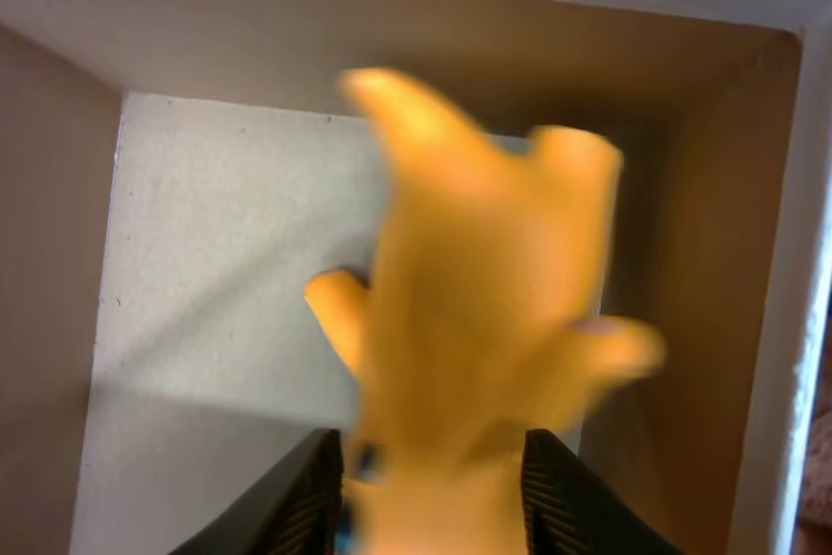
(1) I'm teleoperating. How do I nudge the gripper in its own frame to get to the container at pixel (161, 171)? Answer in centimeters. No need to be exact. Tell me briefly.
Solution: The container at pixel (161, 171) is 10 centimeters left, 3 centimeters up and 11 centimeters forward.
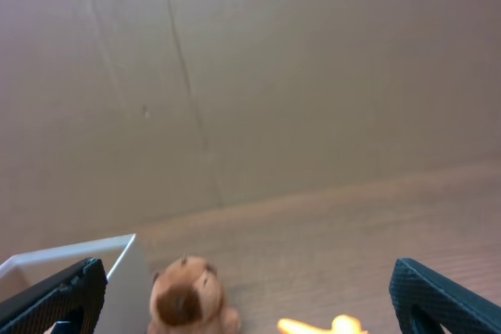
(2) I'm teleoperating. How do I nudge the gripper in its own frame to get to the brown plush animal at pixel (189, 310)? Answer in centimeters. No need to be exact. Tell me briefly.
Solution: The brown plush animal at pixel (189, 310) is 5 centimeters left, 16 centimeters down and 12 centimeters forward.
